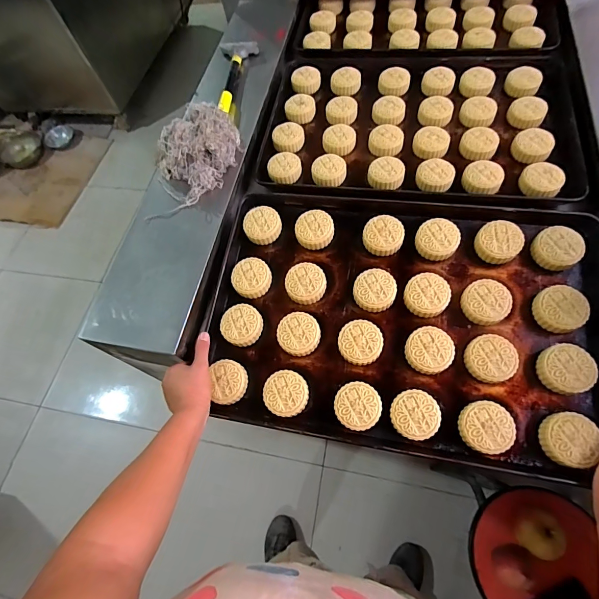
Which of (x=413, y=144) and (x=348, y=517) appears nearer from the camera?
(x=413, y=144)

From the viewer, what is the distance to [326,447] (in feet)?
4.22

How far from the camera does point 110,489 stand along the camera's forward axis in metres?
0.36

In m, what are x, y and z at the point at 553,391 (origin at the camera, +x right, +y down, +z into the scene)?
(0.359, 0.130, 0.506)

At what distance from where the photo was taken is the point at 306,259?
0.63 m

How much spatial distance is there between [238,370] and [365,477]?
3.025ft

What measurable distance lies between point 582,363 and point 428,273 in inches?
9.22

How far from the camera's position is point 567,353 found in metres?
0.49

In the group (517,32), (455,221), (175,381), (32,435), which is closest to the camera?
(175,381)

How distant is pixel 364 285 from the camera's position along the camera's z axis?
570mm

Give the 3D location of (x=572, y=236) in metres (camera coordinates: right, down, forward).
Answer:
(0.416, -0.095, 0.545)

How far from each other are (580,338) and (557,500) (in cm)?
47.4

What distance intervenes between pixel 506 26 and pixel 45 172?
2.48 metres

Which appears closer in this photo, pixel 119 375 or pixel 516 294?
pixel 516 294

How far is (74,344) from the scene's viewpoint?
1537 mm

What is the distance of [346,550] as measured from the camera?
1.18 m

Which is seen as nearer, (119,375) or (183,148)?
(183,148)

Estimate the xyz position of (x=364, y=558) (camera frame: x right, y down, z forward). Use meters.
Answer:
(0.213, 0.849, 1.172)

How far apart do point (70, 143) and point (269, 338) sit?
2479mm

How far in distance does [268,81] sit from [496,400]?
0.82 metres

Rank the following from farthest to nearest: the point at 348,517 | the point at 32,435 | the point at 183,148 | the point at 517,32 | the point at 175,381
the point at 32,435 > the point at 348,517 > the point at 517,32 > the point at 183,148 > the point at 175,381

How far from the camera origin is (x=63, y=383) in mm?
1487

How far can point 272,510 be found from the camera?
4.088 ft
